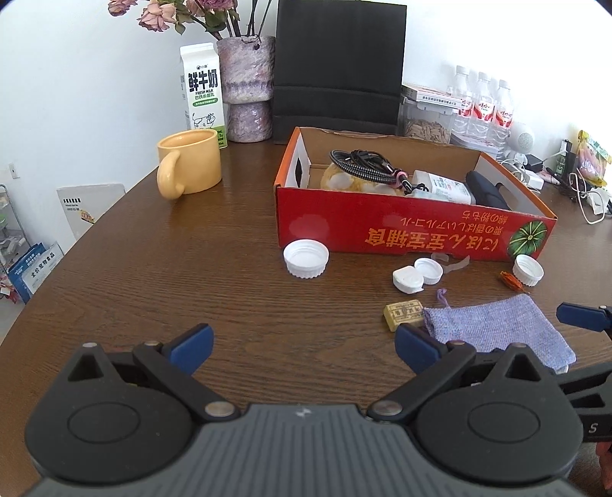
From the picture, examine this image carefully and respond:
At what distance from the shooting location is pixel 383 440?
0.157 feet

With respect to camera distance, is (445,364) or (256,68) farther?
(256,68)

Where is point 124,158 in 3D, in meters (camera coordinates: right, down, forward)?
(-0.569, -0.307, 0.739)

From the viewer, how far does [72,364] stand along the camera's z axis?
6.3 centimetres

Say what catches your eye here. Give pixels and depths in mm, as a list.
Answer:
- red box (402, 233): 266 mm
- tabletop (152, 275): 256 mm

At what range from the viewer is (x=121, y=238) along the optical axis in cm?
30.5

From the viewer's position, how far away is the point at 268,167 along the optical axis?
1.532 ft

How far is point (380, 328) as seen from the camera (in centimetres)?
21.7

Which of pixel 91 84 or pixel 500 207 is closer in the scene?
pixel 500 207

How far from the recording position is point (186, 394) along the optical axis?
0.205 feet

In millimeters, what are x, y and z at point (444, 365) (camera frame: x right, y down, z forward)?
(43, 33, 75)

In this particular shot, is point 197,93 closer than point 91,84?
Yes

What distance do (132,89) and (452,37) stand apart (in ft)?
2.765

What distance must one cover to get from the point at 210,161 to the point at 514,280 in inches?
16.49

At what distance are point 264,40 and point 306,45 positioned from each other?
0.085 metres

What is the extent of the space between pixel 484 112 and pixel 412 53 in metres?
0.217

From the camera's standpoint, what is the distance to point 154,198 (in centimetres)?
38.6

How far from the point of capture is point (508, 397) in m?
0.052
